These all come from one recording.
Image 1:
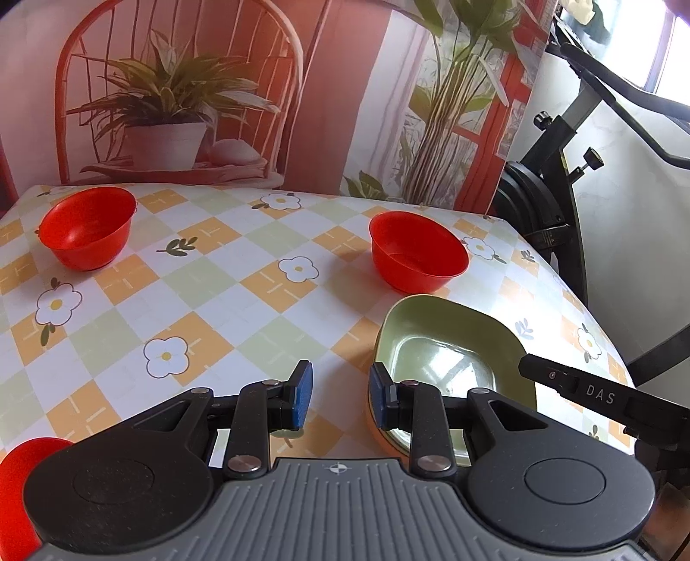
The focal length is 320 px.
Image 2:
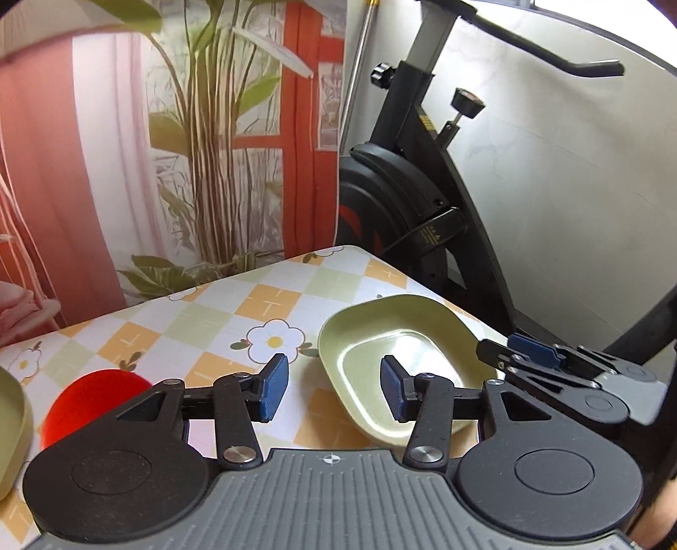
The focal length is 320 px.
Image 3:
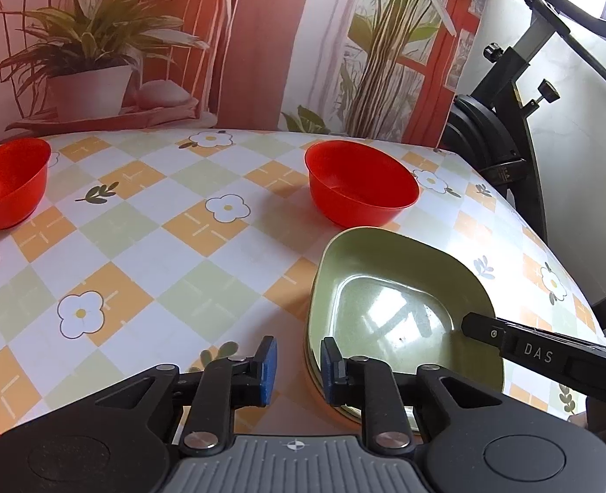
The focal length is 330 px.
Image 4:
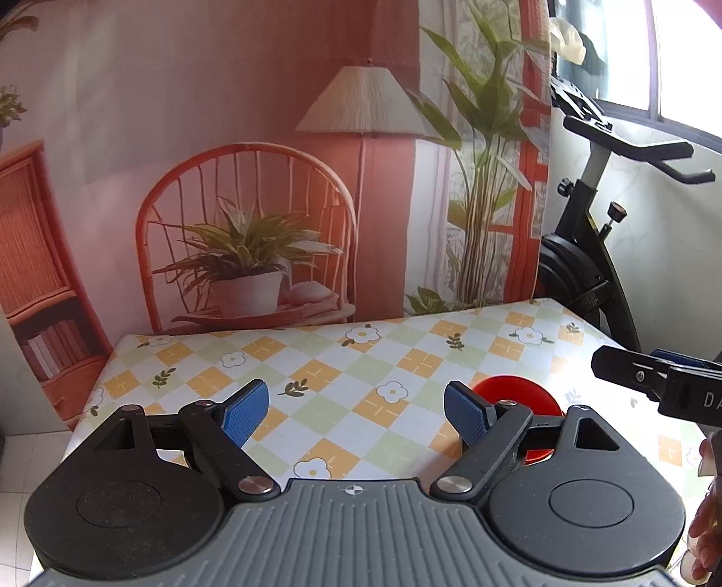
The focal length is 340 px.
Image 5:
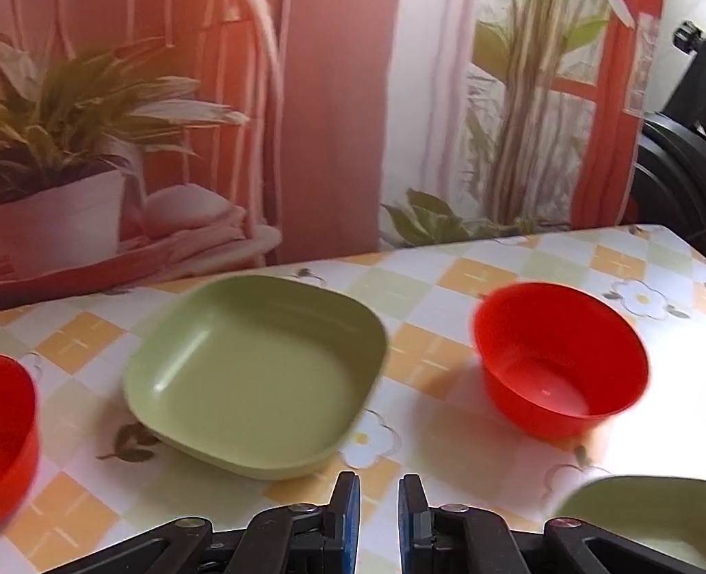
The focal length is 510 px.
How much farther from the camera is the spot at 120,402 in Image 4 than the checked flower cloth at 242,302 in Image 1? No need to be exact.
0.12 metres.
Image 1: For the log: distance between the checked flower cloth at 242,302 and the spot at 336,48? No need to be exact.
0.42 metres.
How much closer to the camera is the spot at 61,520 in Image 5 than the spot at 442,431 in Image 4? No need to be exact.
0.17 metres.
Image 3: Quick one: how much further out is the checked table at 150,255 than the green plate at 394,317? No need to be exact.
0.03 metres.
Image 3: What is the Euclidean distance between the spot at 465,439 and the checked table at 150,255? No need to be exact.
0.25 metres.
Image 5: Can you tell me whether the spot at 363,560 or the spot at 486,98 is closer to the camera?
The spot at 363,560.
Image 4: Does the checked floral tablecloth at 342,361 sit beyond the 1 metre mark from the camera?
No.
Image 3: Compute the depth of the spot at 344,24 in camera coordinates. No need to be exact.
0.47 metres.
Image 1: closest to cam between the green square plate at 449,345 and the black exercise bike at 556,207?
The green square plate.
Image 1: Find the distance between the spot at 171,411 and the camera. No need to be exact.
0.08 metres.
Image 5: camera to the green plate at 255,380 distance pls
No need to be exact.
0.32 metres.
